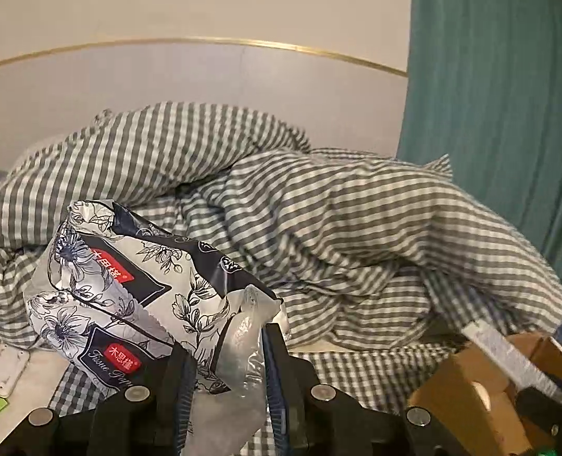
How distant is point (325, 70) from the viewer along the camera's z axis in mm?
1197

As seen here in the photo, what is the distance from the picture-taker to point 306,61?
3.838ft

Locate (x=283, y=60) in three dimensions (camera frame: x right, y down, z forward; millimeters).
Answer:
(33, -664, 1155)

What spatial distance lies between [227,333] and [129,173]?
1.118 ft

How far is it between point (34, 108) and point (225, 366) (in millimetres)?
1471

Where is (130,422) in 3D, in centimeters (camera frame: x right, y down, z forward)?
(-3.4, 4.6, 5.9)

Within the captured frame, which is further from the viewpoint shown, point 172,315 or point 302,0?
point 302,0

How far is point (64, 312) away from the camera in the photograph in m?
0.117

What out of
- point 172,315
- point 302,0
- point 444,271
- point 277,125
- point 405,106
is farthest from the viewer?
point 405,106

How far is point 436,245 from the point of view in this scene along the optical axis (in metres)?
0.469

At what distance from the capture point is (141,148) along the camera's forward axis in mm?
395

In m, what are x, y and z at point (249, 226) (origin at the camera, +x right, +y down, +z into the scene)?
(-0.047, -0.002, 0.481)

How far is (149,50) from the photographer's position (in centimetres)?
103.8

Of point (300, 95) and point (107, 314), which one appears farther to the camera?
point (300, 95)

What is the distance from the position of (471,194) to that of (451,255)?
1508mm

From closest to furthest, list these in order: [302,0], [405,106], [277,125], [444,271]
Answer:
1. [444,271]
2. [277,125]
3. [302,0]
4. [405,106]

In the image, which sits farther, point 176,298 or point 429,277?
point 429,277

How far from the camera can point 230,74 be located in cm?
114.5

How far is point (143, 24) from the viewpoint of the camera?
986 mm

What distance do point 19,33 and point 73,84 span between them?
0.410 metres

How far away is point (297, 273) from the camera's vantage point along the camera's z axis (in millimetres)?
501

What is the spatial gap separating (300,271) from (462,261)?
262 millimetres

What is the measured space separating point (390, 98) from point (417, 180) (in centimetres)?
101.3
